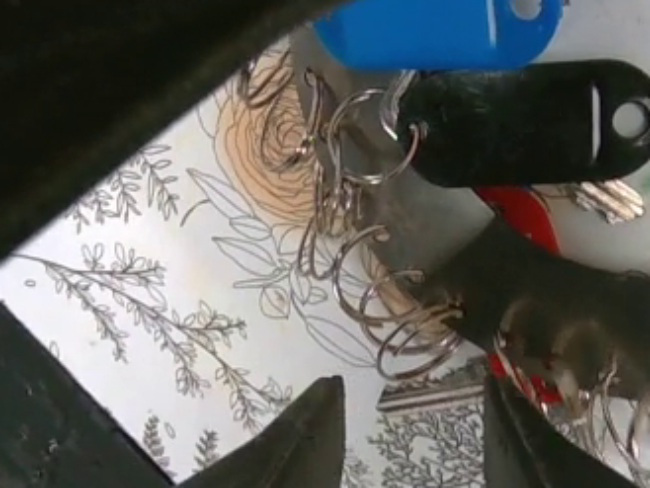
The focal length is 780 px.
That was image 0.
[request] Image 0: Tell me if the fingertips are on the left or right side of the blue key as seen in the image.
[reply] Left.
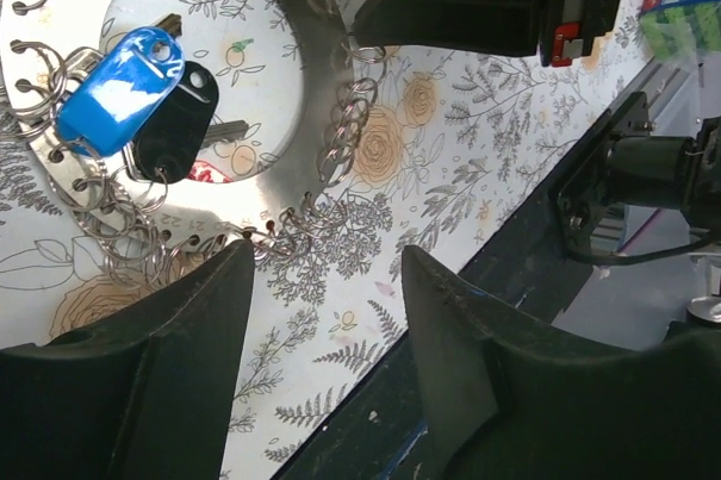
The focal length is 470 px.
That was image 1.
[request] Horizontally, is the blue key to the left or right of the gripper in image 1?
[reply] Left.
